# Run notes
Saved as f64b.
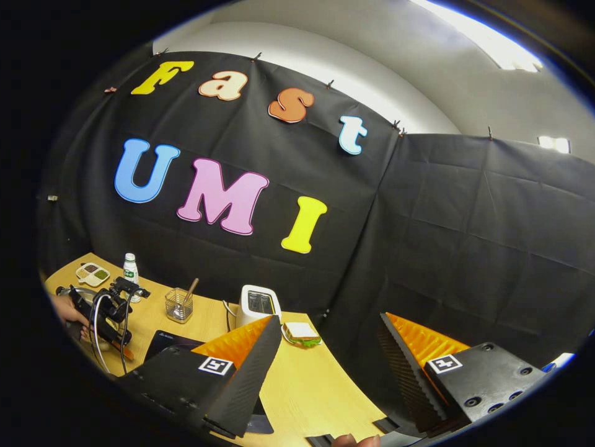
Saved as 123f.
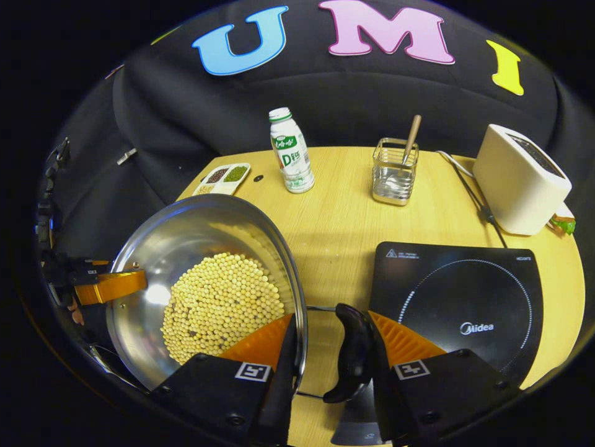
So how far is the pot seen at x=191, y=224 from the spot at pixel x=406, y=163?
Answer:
approximately 0.328 metres
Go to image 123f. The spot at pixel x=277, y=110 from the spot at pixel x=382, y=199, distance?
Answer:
approximately 0.257 metres
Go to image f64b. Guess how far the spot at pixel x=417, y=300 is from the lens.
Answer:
approximately 0.808 metres
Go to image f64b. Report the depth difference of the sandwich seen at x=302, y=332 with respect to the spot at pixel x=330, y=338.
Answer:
approximately -0.435 metres
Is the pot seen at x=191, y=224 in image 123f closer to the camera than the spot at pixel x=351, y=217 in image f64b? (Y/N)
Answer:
Y
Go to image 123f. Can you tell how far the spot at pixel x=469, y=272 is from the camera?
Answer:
approximately 0.166 metres
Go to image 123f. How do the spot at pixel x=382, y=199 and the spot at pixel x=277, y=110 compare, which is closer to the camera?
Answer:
the spot at pixel x=277, y=110
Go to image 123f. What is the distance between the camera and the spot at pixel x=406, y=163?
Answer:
approximately 0.271 metres
